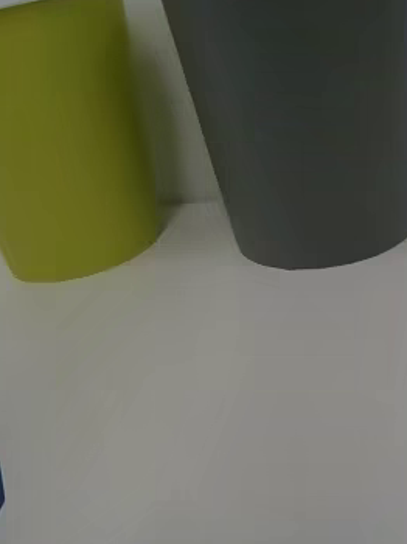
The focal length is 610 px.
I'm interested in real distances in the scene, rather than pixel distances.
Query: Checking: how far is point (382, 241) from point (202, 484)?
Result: Around 26.4 cm, point to point.
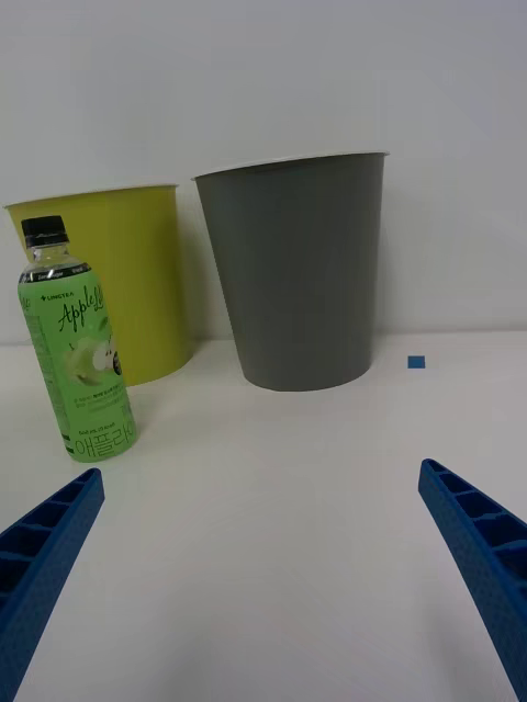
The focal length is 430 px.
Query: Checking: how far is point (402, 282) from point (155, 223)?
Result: Around 32.9 cm, point to point.
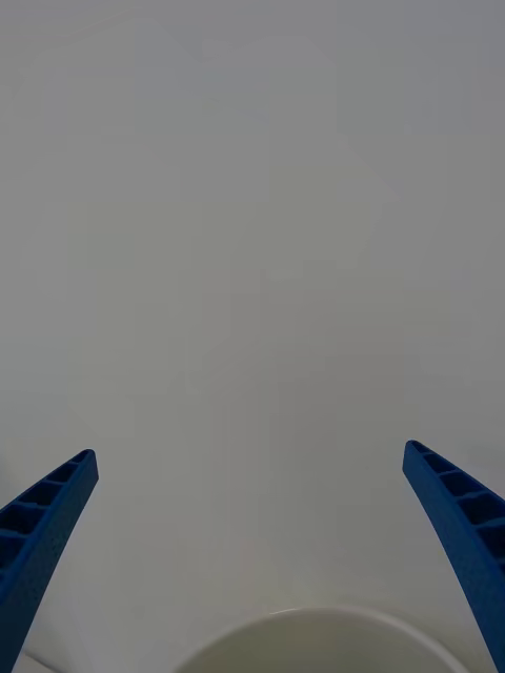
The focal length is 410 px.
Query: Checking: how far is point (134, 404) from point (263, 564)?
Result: Around 15.7 cm, point to point.
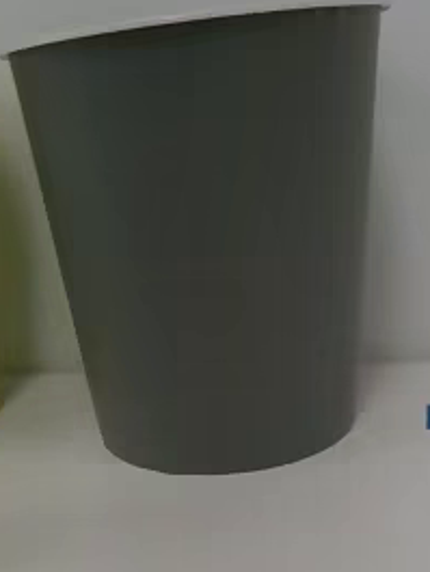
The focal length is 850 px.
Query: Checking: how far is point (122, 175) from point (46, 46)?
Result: Around 6.9 cm, point to point.
